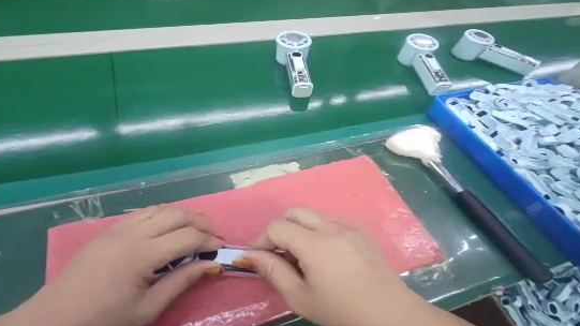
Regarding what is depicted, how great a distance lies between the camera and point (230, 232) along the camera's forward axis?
13.60 inches

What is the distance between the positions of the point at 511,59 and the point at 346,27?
0.321m

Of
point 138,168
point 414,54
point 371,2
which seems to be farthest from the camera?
point 371,2

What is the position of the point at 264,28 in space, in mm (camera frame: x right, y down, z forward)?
(-49, -344, 621)

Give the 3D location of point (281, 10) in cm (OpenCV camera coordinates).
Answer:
(-3.1, -75.5, 118.7)

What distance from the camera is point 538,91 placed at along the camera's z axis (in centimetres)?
45.5

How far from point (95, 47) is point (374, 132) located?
47.9 centimetres

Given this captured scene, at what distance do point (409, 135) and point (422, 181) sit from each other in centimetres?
7.8

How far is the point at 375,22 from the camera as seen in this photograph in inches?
25.92

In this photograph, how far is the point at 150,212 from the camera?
284 mm

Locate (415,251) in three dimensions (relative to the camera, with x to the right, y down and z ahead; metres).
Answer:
(0.131, 0.119, 0.364)

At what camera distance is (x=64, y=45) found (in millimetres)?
532

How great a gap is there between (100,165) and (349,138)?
30.9 cm

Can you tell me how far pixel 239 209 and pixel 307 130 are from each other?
0.179m

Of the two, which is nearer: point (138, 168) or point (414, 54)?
point (138, 168)

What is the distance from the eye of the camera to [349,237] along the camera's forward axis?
265mm

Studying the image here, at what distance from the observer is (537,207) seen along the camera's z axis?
39.0 cm

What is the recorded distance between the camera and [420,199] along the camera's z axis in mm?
415

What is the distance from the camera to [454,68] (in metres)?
0.677

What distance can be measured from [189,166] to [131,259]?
0.203 metres

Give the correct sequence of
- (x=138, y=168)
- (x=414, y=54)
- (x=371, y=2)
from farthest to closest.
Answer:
(x=371, y=2)
(x=414, y=54)
(x=138, y=168)

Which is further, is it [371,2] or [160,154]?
[371,2]
